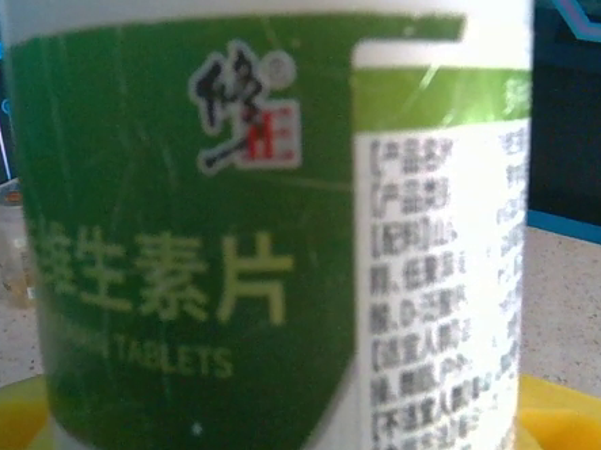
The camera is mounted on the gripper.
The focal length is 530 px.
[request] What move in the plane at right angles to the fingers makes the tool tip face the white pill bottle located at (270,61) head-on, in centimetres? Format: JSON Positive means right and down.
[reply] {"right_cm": -0.2, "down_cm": -6.2}
